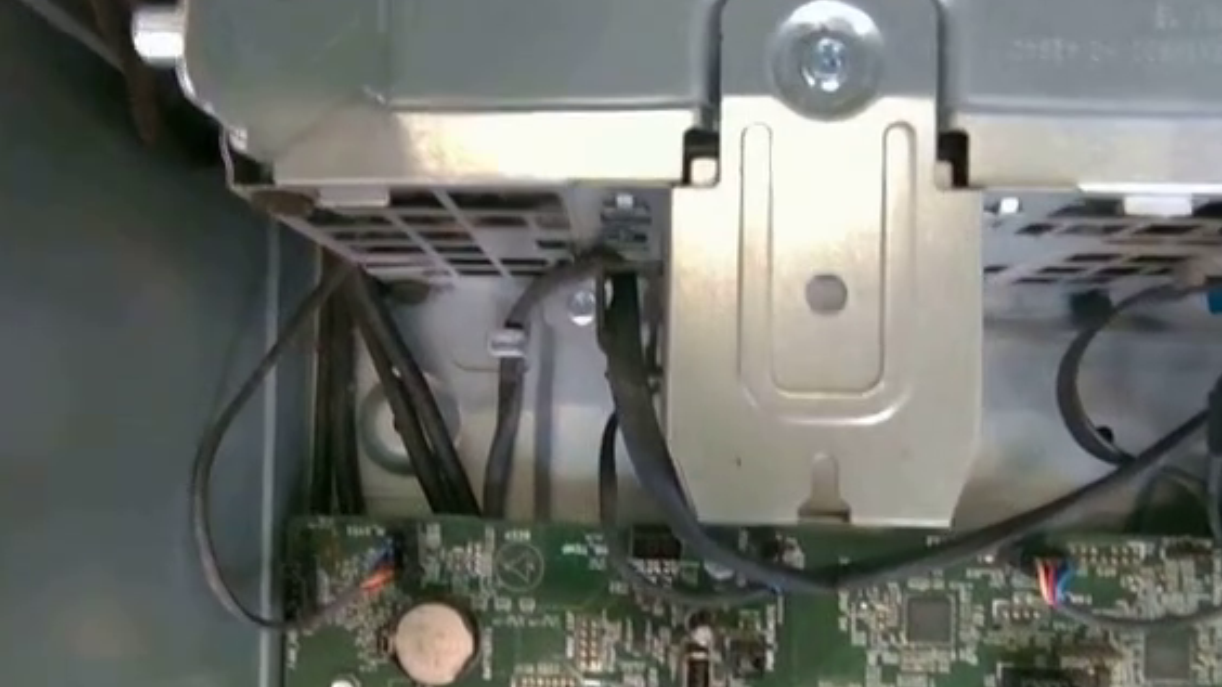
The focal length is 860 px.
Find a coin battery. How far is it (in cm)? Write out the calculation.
Position in the image: (432, 642)
Edge pixels: (404, 614), (460, 671)
Apparent span = √((460 − 404)² + (671 − 614)²) = 80 px
Real span ≈ 2.0 cm
Depth = focal length × real span ÷ apparent span = 860 × 2.0 ÷ 80 = 21.5 cm
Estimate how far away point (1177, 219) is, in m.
0.152
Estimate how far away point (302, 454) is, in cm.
23.0
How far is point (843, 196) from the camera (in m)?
0.133
